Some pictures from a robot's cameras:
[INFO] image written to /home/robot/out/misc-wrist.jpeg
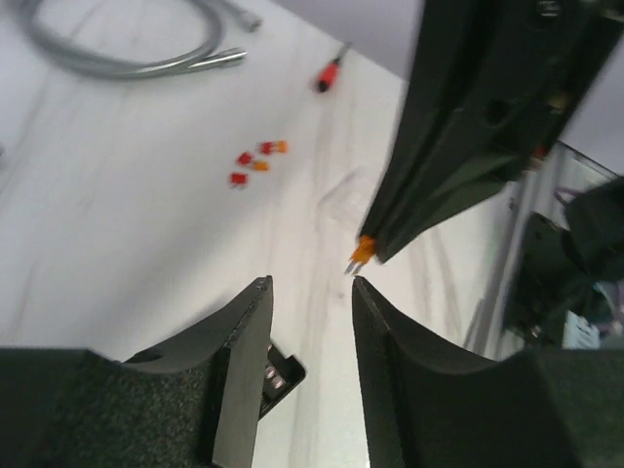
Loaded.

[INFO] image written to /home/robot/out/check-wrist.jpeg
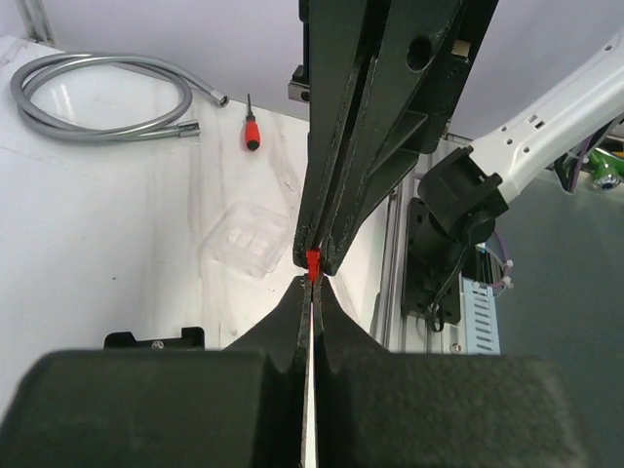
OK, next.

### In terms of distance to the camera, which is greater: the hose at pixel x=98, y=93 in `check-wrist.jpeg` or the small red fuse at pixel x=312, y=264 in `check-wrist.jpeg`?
The hose.

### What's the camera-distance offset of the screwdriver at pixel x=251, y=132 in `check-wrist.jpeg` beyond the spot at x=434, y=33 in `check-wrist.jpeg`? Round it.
47 cm.

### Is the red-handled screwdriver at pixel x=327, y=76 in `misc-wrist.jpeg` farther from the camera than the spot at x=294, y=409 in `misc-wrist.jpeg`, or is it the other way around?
The red-handled screwdriver at pixel x=327, y=76 in `misc-wrist.jpeg`.

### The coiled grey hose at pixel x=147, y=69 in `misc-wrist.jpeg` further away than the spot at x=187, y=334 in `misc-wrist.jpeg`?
Yes.

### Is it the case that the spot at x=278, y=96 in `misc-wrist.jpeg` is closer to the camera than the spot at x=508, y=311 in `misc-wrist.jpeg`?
No.

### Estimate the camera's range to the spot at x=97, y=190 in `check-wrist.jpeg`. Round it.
47 cm.

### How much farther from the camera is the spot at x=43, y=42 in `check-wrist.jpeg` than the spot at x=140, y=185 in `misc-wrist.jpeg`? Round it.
29 cm.

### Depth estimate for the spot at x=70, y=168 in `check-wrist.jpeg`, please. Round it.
49 cm.

